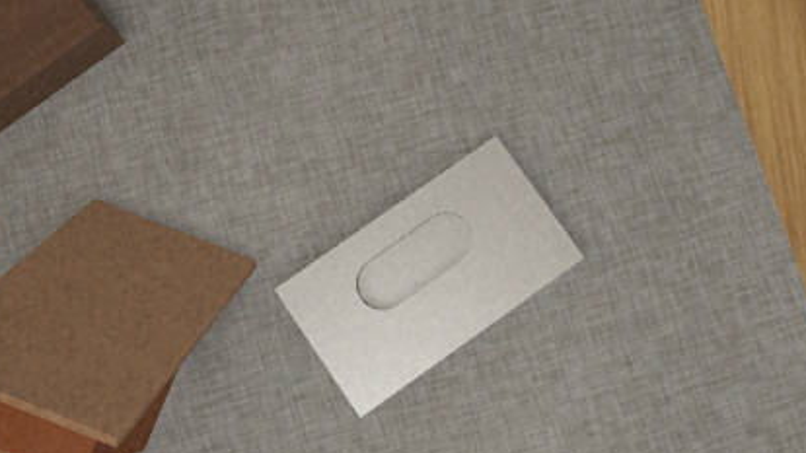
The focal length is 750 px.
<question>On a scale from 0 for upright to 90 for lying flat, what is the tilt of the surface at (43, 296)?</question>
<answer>approx. 43 degrees</answer>
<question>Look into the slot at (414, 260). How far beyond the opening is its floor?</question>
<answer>approx. 0.6 cm</answer>
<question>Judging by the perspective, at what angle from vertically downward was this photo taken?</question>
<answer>approx. 7 degrees</answer>
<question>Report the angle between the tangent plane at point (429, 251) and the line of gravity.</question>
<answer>approx. 90 degrees</answer>
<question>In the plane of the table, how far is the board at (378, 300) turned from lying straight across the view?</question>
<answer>approx. 35 degrees</answer>
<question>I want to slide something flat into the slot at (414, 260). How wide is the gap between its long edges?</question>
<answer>approx. 2.1 cm</answer>
